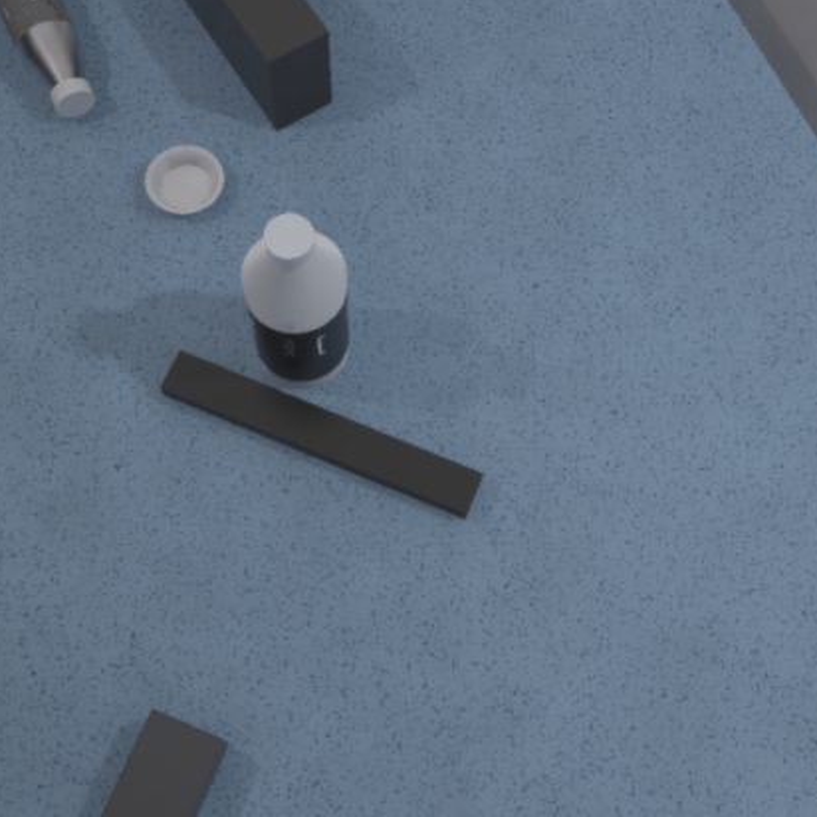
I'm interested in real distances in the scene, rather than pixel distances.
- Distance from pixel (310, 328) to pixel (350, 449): 0.107 meters
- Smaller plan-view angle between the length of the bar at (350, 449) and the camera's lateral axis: 23 deg
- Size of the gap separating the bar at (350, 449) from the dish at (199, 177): 0.109 meters
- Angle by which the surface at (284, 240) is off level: 0 deg
